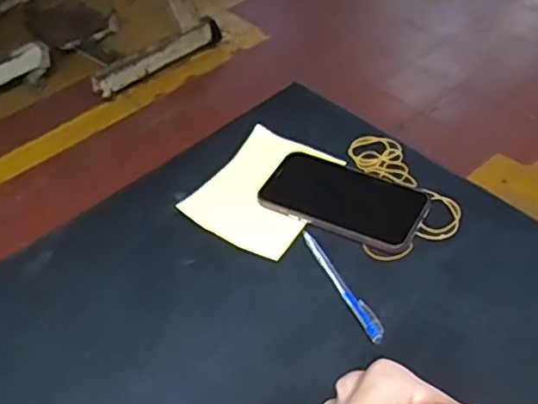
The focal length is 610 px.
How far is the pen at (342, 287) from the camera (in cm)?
54.6
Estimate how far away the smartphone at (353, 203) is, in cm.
60.9
